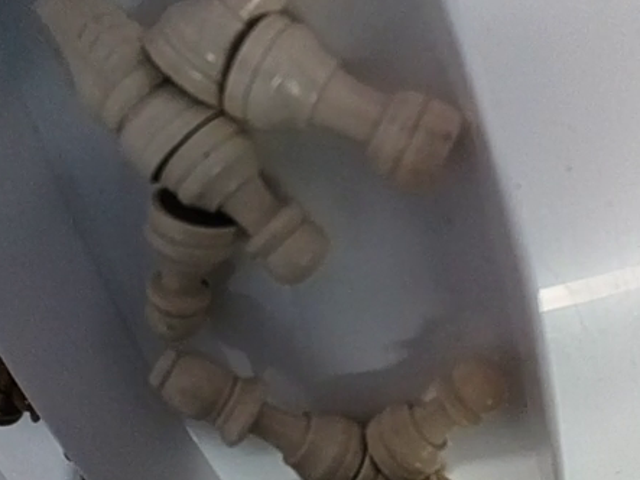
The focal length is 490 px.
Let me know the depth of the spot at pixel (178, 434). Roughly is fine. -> 4 inches
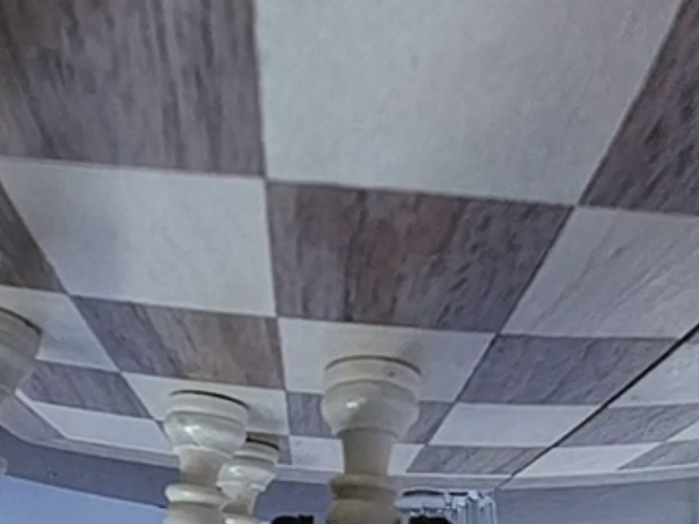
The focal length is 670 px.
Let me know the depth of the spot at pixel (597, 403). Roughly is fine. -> 5 inches
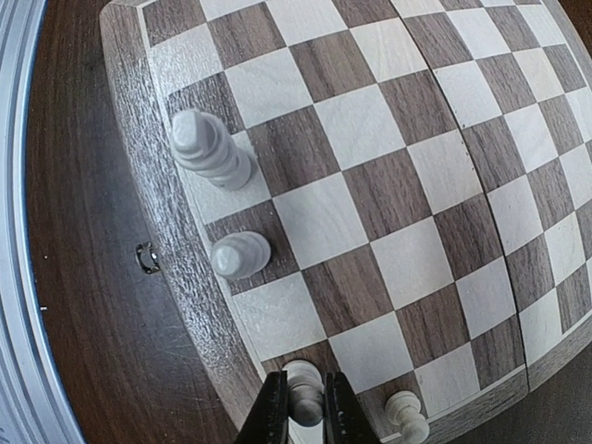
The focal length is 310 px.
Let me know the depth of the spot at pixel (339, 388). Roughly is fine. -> 3 inches
